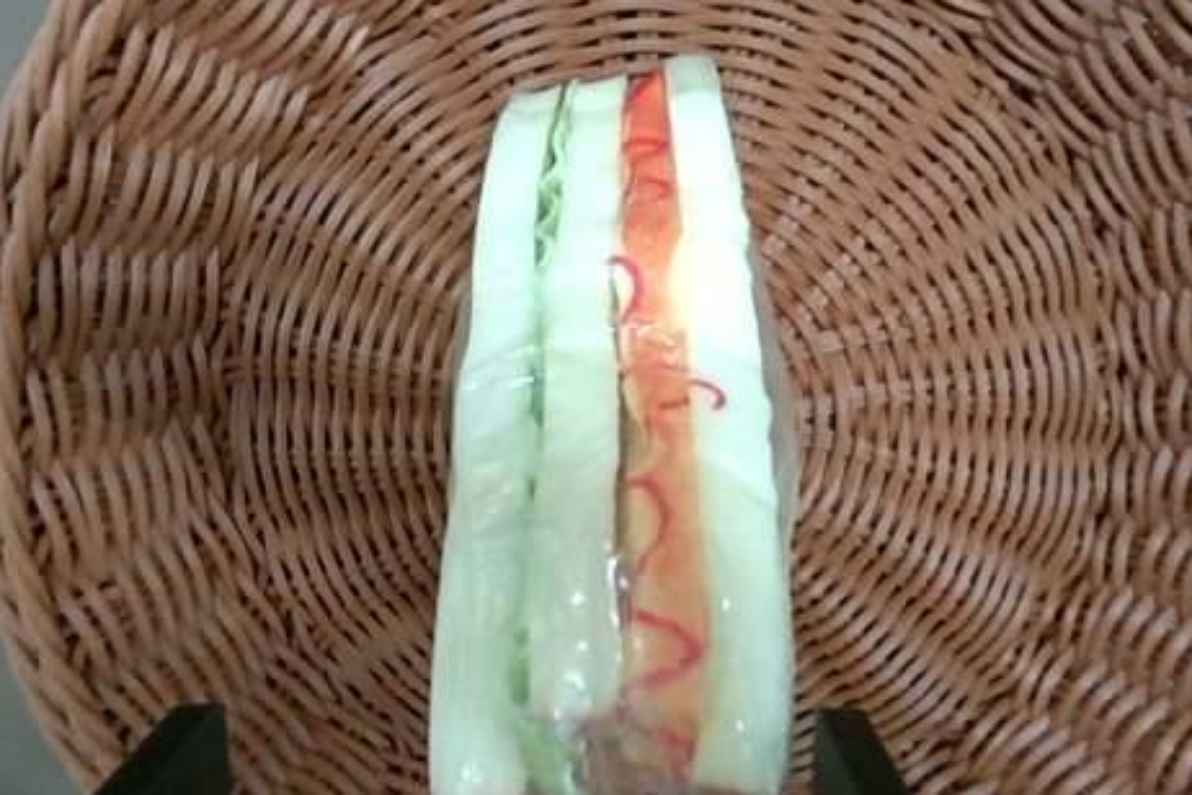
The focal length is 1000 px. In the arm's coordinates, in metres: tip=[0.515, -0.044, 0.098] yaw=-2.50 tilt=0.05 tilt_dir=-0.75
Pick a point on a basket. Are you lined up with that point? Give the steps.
Basket: at (1079, 215)
Spot straight below the gripper: (528, 723)
Offset right in the picture ~ 0.125 m
Offset up in the picture ~ 0.087 m
Picture right, in the arm's axes = (cos(yaw), sin(yaw)) = (cos(-2.50), sin(-2.50)) = (-0.801, -0.598)
Picture up, in the arm's axes = (-sin(yaw), cos(yaw)) = (0.598, -0.801)
Move = offset right * picture right + offset up * picture up = 0.125 * (-0.801, -0.598) + 0.087 * (0.598, -0.801) = (-0.048, -0.144) m
Goal = tip + move = (0.515, -0.044) + (-0.048, -0.144) = (0.467, -0.188) m
Length of the move = sqrt((-0.048)**2 + (-0.144)**2) = 0.152 m
Lined up (within 0.02 m)? 0.152 >= 0.02, so no
